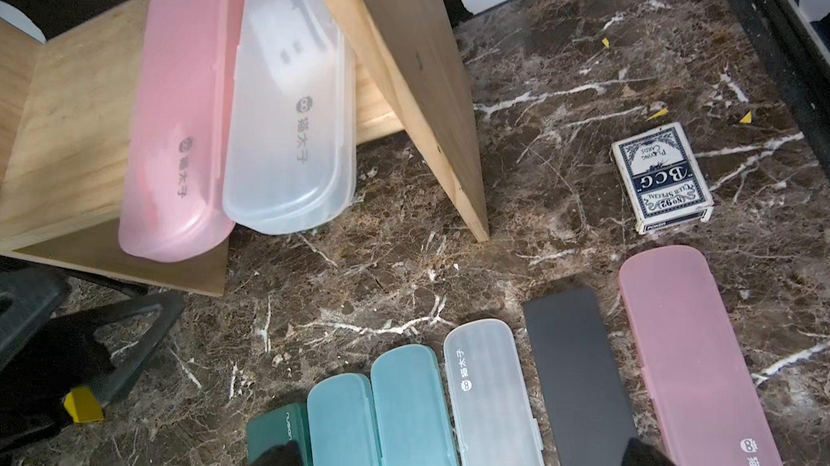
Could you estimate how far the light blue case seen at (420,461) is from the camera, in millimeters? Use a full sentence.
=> The camera sees the light blue case seen at (420,461) at a depth of 338 millimeters.
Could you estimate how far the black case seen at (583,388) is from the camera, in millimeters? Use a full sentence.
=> The camera sees the black case seen at (583,388) at a depth of 306 millimeters.
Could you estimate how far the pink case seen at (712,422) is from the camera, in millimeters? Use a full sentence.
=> The camera sees the pink case seen at (712,422) at a depth of 278 millimeters.
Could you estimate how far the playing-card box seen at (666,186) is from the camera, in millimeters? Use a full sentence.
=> The camera sees the playing-card box seen at (666,186) at a depth of 329 millimeters.
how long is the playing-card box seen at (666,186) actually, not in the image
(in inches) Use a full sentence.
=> The longest measurement of the playing-card box seen at (666,186) is around 3.8 inches.
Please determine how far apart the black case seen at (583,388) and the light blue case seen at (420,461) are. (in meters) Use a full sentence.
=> The light blue case seen at (420,461) lies at a distance from the black case seen at (583,388) of about 0.174 meters.
